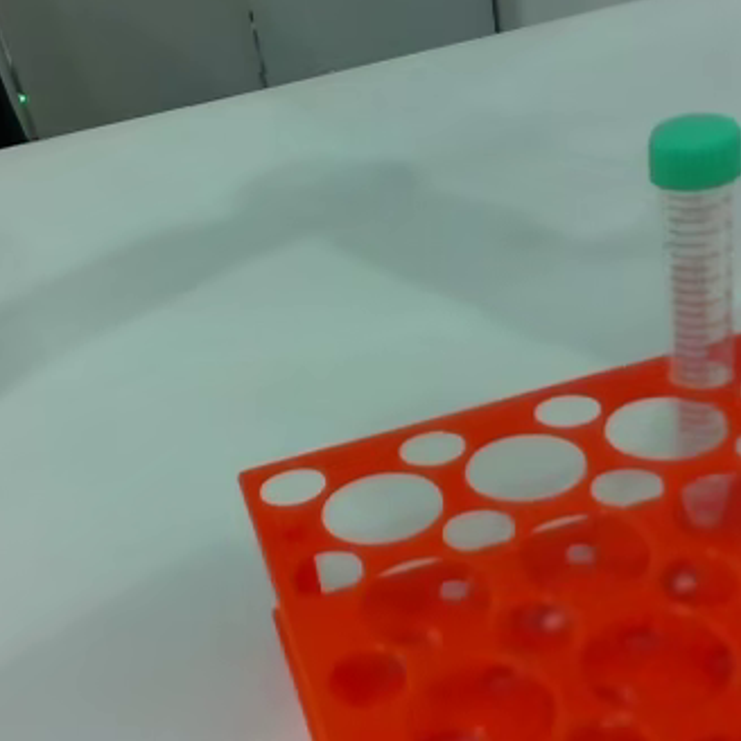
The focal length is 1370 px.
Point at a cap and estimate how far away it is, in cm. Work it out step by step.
Position in the image: (692, 147)
Edge pixels: (695, 116), (695, 188)
Size in the image = 188 - 116 = 72 px
True size ≈ 1.9 cm
Depth = focal length × true size / size in the image = 1370 × 1.9 / 72 = 36.2 cm
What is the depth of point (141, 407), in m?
0.517
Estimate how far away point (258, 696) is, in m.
0.383
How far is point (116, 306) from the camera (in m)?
0.588
